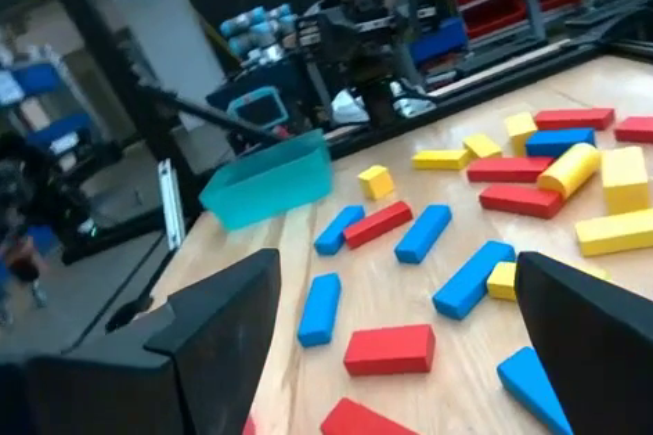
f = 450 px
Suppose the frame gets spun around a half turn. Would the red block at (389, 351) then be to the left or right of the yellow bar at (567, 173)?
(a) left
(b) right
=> (b) right
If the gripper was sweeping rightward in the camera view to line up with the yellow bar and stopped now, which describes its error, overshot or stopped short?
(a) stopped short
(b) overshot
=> (a) stopped short
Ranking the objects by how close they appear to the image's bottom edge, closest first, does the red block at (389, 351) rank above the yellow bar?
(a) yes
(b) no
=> (a) yes
